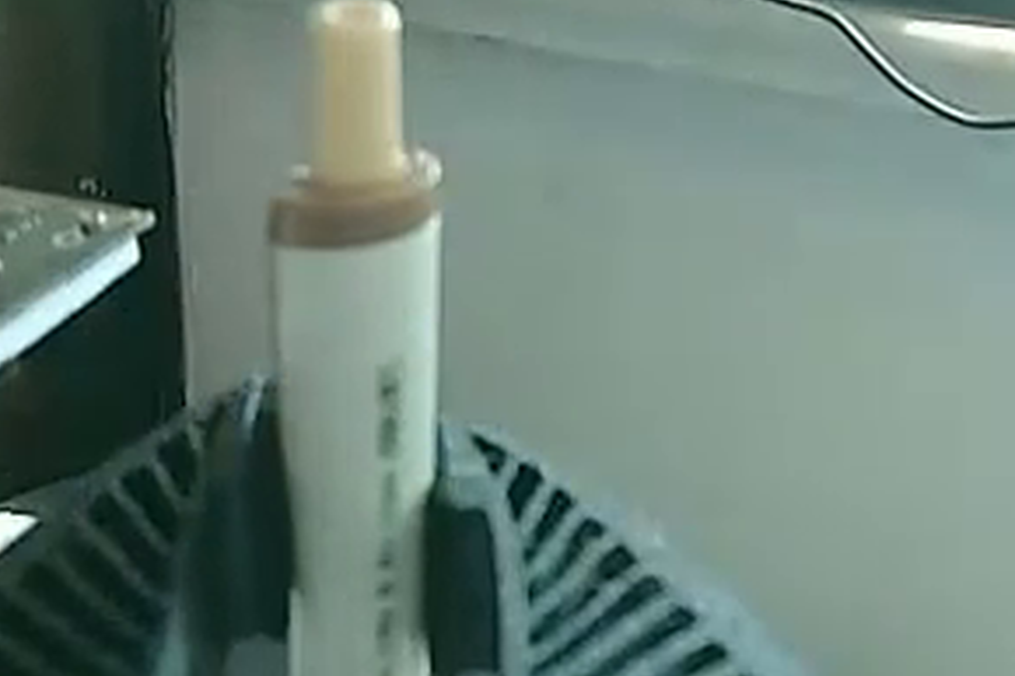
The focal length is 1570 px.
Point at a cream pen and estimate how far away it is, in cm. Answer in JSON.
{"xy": [358, 211], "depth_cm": 11.1}
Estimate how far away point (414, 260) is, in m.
0.114
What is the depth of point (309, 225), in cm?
11.2
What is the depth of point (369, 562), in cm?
12.0
